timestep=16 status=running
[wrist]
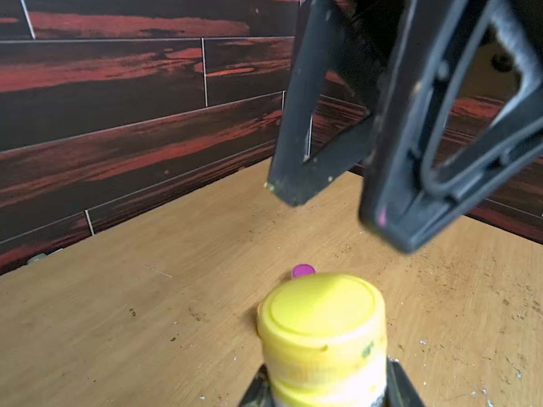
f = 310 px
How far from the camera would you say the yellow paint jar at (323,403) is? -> 0.069 metres
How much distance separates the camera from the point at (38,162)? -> 0.449 metres
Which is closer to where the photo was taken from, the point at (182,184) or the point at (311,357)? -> The point at (311,357)
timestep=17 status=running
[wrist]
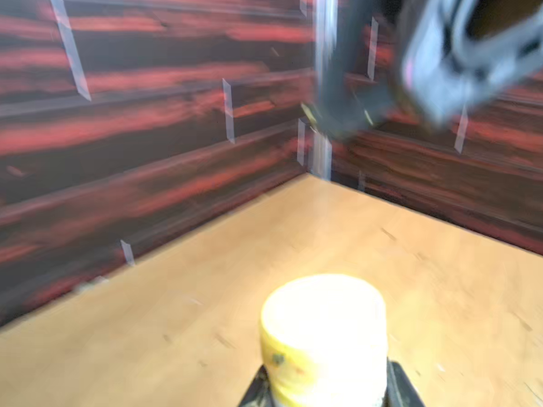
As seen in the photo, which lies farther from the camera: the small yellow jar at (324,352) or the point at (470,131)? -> The point at (470,131)
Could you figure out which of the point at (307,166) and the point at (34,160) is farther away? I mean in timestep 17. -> The point at (307,166)
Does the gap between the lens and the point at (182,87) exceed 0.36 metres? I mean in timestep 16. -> Yes
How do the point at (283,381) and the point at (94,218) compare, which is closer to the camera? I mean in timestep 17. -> The point at (283,381)
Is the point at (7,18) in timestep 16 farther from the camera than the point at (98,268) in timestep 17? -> No
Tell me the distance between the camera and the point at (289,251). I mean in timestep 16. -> 0.493 metres
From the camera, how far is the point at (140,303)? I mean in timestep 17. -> 0.490 metres
